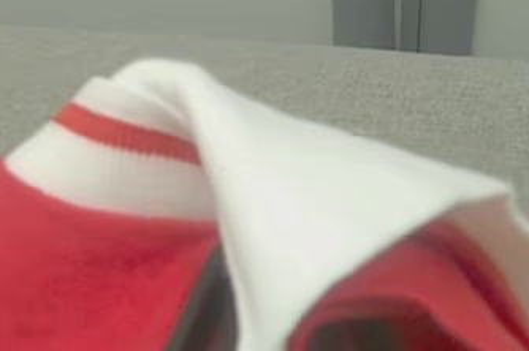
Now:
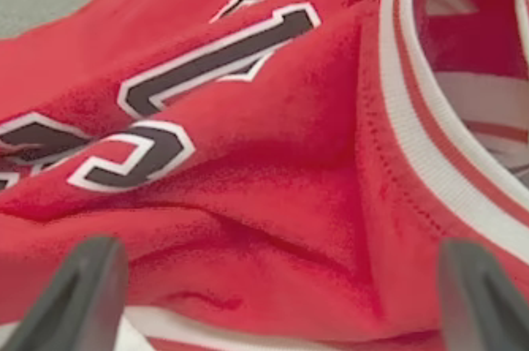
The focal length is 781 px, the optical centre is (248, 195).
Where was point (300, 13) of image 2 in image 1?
moved
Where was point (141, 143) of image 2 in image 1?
moved
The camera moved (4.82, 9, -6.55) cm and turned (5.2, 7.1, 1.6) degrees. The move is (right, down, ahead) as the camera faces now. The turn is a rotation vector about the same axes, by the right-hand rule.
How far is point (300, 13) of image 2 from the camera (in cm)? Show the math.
In image 1: it moved, so can't triangulate
Depth: about 21.3 cm
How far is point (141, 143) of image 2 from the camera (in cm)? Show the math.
In image 1: it moved, so can't triangulate
Depth: about 18.9 cm
